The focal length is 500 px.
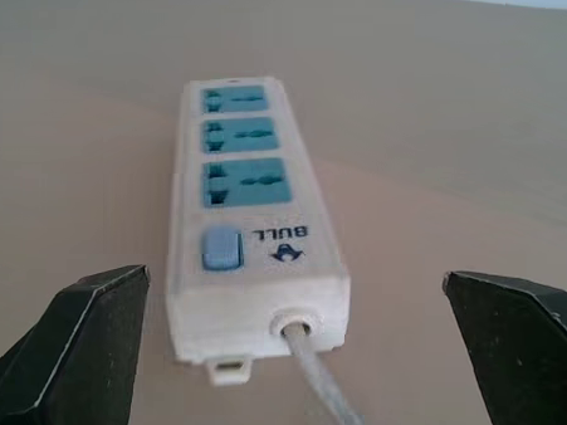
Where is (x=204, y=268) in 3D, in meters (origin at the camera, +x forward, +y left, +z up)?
(0.159, 0.026, -0.018)

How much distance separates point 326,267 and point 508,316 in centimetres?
8.2

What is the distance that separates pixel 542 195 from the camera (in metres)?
0.296

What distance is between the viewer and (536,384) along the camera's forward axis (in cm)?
7.5

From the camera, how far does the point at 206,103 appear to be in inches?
10.27

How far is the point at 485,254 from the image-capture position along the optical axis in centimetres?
25.2

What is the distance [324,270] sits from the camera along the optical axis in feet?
0.523

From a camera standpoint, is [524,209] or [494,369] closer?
[494,369]

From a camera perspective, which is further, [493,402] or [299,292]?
[299,292]

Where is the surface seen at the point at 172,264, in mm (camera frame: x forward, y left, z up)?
(163, 37, -17)

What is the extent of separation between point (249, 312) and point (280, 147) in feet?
0.297

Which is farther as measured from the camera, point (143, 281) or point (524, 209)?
point (524, 209)

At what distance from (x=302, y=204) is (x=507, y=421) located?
0.380ft

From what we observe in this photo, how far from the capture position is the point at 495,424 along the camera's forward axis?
0.086m

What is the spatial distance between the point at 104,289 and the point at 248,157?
0.145 meters

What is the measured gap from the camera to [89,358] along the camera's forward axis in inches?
2.65

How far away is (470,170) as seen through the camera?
1.038 ft

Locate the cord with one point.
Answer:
(333, 402)
